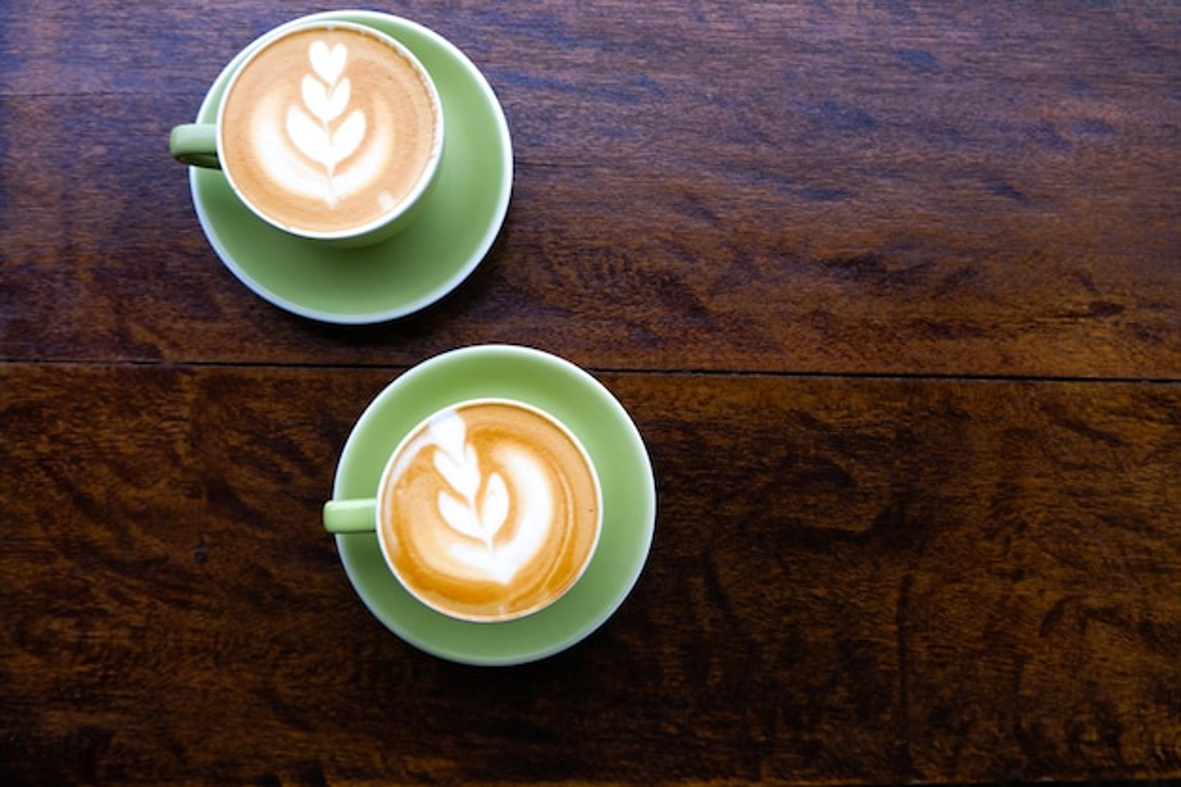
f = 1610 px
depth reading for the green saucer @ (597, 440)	74.1 centimeters
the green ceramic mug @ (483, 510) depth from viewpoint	70.2 centimeters
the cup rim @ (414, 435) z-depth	69.8 centimeters
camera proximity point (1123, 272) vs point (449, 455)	Point (449, 455)
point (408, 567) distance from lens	69.9 centimeters
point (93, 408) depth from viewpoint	77.7 centimeters
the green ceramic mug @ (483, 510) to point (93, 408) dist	21.2 centimeters
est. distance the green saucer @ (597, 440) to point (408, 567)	10.6 centimeters
